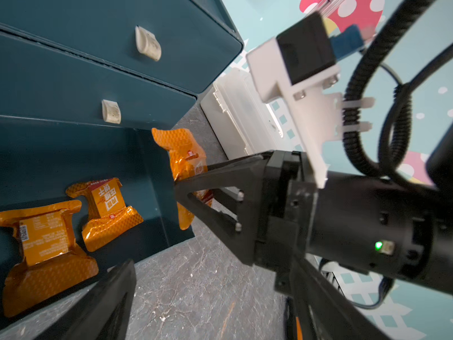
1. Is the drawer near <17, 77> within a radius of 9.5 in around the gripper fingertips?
Yes.
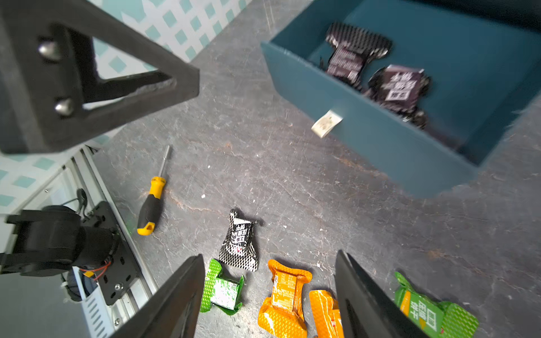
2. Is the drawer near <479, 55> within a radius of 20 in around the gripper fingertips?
Yes.
